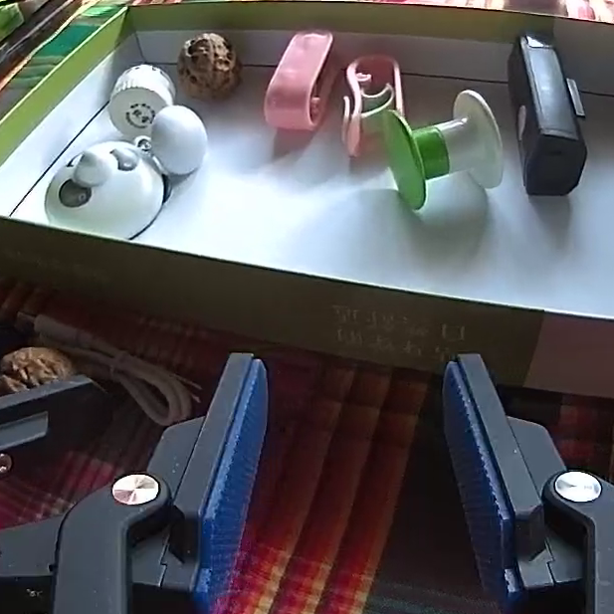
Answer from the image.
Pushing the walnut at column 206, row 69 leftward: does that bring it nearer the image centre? No
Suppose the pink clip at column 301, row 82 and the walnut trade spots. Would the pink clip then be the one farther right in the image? No
